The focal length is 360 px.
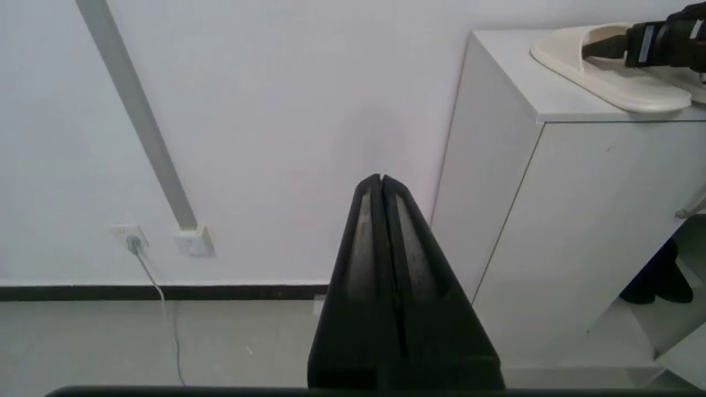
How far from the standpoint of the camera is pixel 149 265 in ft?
2.561

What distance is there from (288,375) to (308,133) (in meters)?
0.515

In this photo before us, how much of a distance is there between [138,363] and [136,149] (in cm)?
48.1

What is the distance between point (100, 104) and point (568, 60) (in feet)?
2.032

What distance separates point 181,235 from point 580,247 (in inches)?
26.00

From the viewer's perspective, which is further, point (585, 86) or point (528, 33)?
point (528, 33)

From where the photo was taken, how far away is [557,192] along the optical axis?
1.187ft

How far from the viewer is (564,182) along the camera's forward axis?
353 millimetres

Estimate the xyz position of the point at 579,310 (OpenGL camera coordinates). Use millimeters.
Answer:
(343, -161, -531)

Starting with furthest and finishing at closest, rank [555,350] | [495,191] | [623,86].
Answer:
1. [555,350]
2. [495,191]
3. [623,86]

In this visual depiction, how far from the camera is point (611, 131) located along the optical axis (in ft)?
1.036

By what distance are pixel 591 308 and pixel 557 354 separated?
17.2 cm

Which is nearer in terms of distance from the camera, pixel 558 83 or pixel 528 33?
pixel 558 83

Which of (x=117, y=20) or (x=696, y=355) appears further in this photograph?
(x=696, y=355)

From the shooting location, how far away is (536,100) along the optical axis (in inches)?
12.60

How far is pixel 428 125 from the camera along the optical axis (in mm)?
574

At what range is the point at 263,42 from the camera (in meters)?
0.487

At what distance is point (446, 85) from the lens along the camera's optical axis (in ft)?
1.743

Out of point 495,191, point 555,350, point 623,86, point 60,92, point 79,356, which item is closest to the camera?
point 623,86

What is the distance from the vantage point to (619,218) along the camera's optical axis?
0.394 meters

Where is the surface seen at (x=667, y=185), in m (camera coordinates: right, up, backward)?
(0.328, 0.018, -0.364)

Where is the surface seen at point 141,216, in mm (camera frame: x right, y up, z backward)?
(-400, -26, -685)

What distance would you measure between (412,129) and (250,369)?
1.963ft
